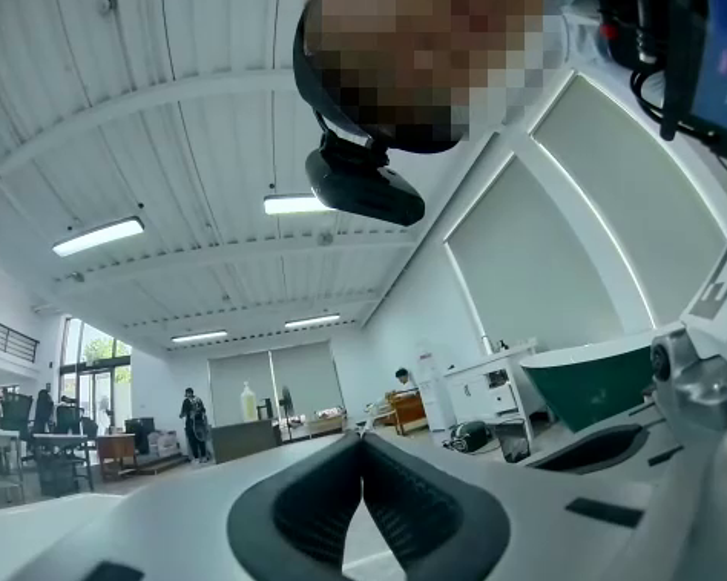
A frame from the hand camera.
distance from camera to point column 246, row 249? (in m) Roughly is fine. Answer: 2.7 m.
Estimate the real-world distance between point column 246, row 249 and point column 536, row 232. (in m) Roughly is fine. Answer: 3.3 m.
Point column 490, row 396 or point column 494, row 161: which one is nearer the camera? Answer: Point column 490, row 396.
quick q: point column 540, row 357 under 0.88 m from the cam? Answer: No.
In three-dimensional space, how far apart are point column 405, row 157 and point column 494, row 161? (in m) Roughly is fine. Answer: 1.0 m.
what depth is point column 200, row 331 at
(in m) Roughly is fine. Answer: 4.2 m.
